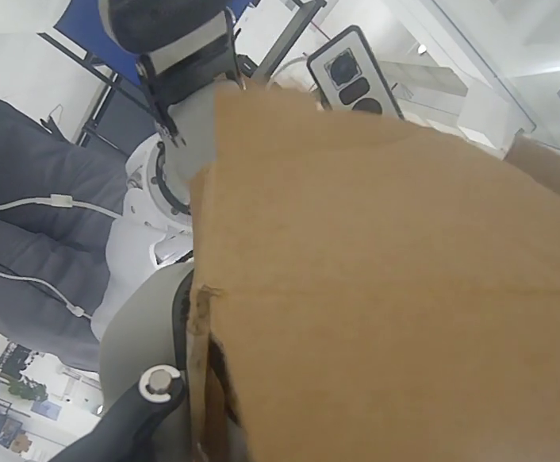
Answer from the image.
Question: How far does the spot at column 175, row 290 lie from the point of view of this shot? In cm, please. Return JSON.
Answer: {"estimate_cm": 10.9}

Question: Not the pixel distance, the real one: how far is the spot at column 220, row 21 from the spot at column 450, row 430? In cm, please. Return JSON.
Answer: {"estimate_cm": 17.7}

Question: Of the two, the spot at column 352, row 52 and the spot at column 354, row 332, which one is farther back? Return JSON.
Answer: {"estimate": "spot at column 352, row 52"}

